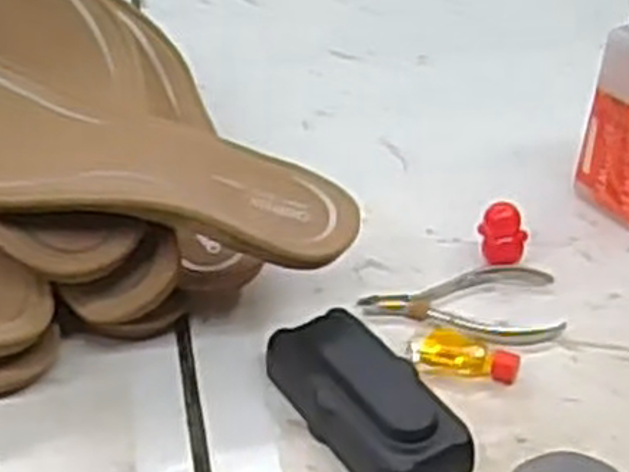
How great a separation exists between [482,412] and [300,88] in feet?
1.00

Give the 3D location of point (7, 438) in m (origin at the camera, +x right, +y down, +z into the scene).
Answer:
(-0.132, 0.088, 0.462)

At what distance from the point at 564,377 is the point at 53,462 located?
0.770ft

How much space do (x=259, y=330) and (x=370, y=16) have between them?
363 millimetres

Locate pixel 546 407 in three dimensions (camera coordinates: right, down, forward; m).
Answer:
(0.107, 0.080, 0.472)

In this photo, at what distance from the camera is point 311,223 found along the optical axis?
0.49 m

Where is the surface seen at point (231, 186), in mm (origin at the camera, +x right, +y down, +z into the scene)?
(-38, -23, 492)

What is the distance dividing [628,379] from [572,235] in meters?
0.11

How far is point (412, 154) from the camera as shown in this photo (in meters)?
0.64

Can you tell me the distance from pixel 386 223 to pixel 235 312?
108mm

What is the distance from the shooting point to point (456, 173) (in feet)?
2.05

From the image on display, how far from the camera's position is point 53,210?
0.48 m

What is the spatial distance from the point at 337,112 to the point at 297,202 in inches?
7.68

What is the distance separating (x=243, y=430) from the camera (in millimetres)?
460

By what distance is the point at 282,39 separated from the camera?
0.76 meters

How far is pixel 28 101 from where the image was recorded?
51.8cm

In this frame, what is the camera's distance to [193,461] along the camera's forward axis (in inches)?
17.67

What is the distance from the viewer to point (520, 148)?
645mm
